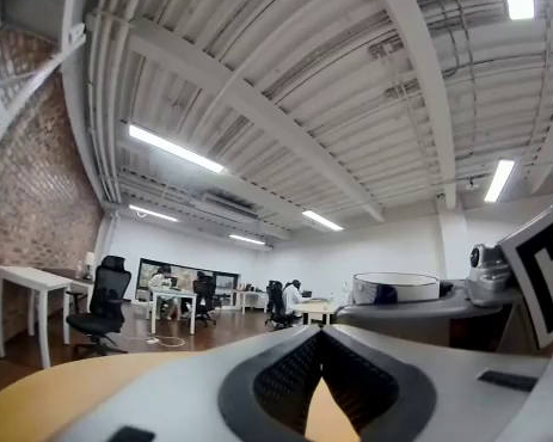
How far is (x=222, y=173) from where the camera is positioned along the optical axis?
3079 millimetres

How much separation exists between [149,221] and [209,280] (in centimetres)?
220.6

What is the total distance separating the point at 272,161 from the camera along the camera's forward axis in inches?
109.02

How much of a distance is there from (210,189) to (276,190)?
1.35 m

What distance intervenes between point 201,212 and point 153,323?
2733 millimetres

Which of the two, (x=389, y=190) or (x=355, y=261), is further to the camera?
(x=355, y=261)

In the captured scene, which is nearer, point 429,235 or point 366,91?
point 366,91

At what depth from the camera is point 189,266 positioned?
4.55 metres

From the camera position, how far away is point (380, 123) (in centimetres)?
178.7

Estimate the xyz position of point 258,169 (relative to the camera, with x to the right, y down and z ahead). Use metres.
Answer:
(-0.306, -0.858, 2.987)

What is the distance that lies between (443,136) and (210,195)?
12.771ft

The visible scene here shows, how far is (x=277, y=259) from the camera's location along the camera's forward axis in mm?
5316

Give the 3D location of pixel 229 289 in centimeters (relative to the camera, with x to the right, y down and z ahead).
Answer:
(-133.5, 187.3, 480.9)

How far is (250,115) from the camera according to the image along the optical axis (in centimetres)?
172.1

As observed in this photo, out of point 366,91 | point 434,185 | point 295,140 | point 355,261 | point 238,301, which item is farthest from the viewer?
point 238,301

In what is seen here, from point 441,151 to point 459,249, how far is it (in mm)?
2103

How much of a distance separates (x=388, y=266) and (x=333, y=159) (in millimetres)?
2586

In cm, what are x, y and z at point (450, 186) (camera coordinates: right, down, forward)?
(277.9, -64.4, 209.7)

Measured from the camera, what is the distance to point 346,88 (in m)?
1.51

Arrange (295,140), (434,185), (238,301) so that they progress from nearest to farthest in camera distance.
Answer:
(295,140), (434,185), (238,301)

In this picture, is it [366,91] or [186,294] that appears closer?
[366,91]

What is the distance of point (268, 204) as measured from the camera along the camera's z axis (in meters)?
3.63

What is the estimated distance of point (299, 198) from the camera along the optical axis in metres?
3.79
